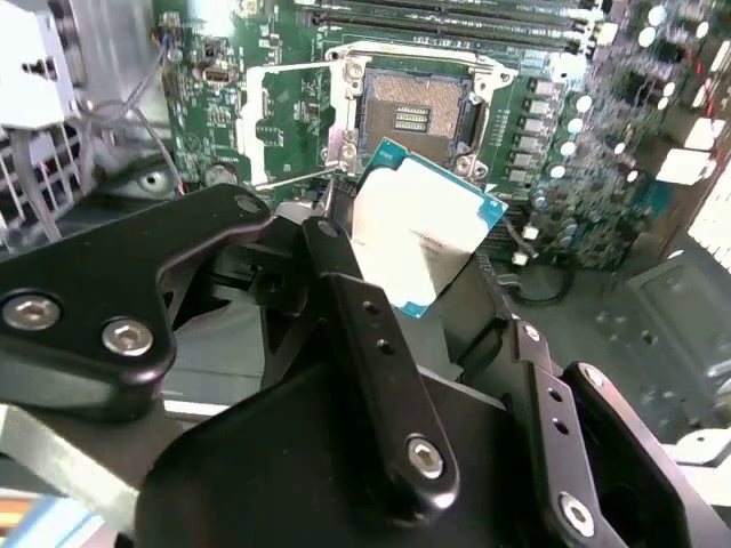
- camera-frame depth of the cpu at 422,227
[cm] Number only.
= 15
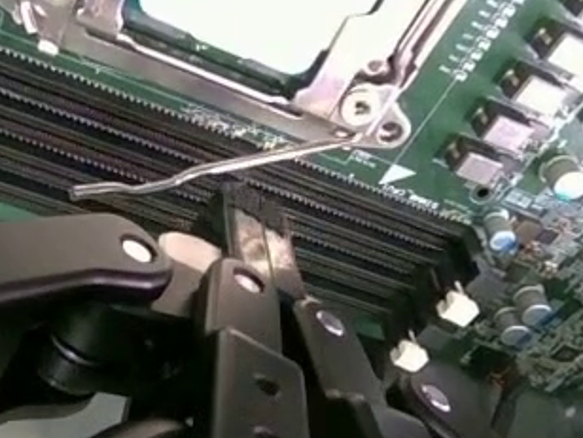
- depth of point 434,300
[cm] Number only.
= 20
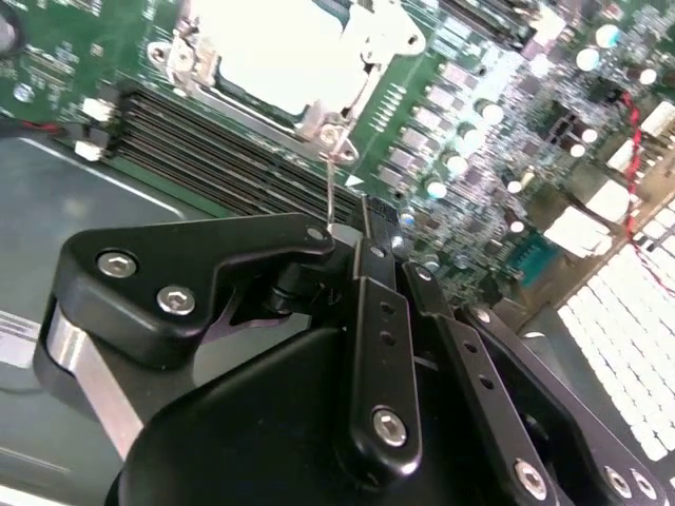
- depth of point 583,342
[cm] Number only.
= 17
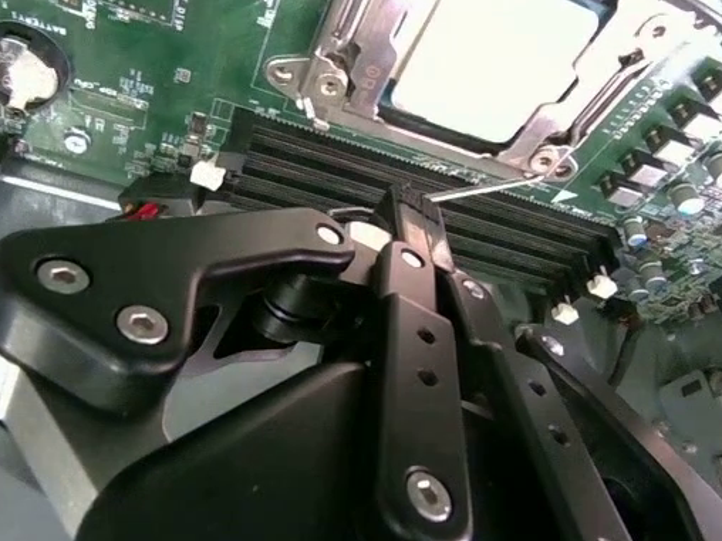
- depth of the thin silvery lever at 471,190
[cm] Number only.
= 18
